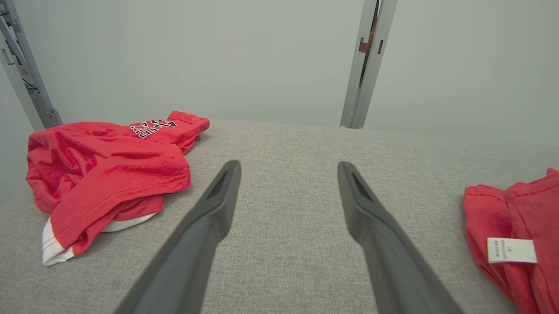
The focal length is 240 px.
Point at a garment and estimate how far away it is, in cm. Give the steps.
Location: (107, 166)
Opposite edges: (35, 199), (189, 168)
Size in pixels = √((189 - 35)² + (199 - 168)²) = 157 px
True size ≈ 15.3 cm
Distance from the camera = focal length × true size / size in pixels = 240 × 15.3 / 157 = 23.4 cm
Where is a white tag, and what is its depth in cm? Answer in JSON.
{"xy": [508, 250], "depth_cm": 18.6}
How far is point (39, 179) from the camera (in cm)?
25.1
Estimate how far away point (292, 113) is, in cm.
75.7
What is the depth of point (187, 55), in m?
0.682
